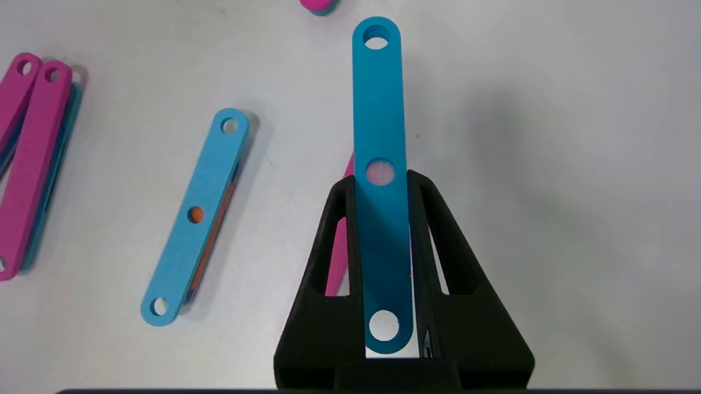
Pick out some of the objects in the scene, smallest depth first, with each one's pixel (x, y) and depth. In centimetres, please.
pink plastic strip: [47, 102], 20.4 cm
pink plastic strip: [16, 87], 20.8 cm

